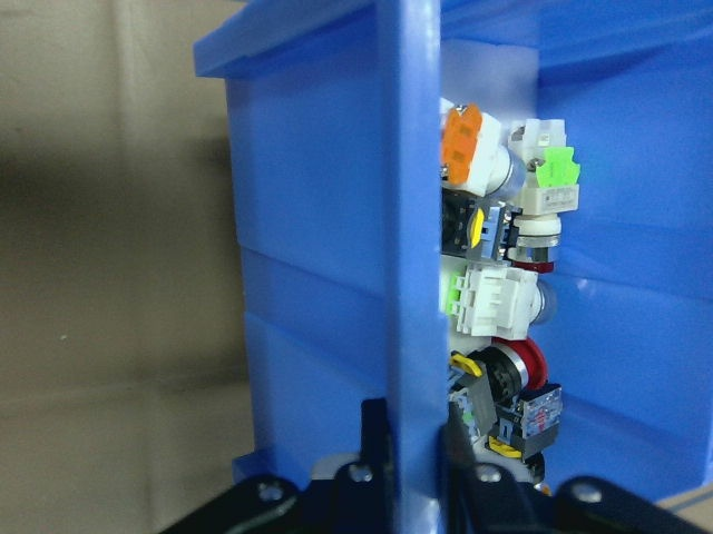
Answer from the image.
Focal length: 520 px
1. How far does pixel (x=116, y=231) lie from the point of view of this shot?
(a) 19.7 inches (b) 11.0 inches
(b)
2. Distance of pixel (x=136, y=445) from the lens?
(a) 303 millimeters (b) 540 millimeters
(a)
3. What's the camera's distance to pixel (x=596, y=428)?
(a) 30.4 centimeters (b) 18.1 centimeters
(a)
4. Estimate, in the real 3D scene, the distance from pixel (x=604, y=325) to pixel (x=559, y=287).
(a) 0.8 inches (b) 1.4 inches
(b)
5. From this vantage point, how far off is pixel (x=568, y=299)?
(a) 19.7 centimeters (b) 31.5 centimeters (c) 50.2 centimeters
(b)
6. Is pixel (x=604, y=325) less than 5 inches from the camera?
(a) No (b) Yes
(a)
